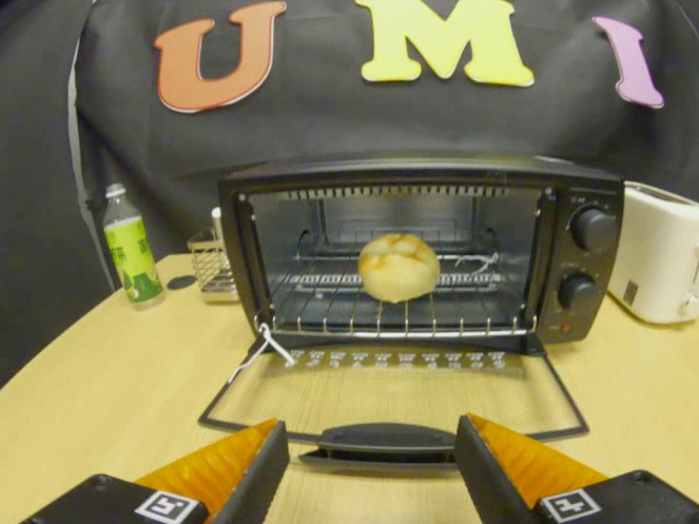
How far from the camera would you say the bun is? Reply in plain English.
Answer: Along the camera's viewing axis, the bun is 26.4 centimeters out.
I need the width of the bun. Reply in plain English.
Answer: For the bun, the width is 6.6 centimeters.
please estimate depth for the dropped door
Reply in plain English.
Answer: Looking through the camera, the dropped door is about 25.8 centimeters away.
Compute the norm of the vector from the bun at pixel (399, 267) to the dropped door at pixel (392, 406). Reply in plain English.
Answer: Straight-line distance, the bun to the dropped door: 12.5 centimeters.
